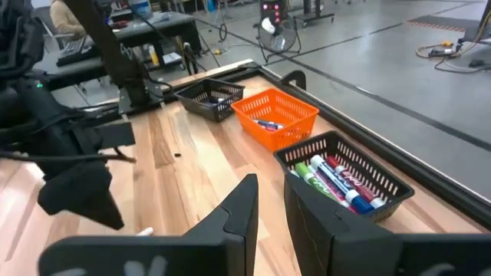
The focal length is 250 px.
In the approach direction, what's the distance between the fingertips and the pink-capped marker at 369,198? -> 18.0 cm.
For the hand to aim right at the pink-capped marker at 369,198, up or down according to its camera? -> Down.
I need to center on the pink-capped marker at 369,198. Shift left or right? -> Right.
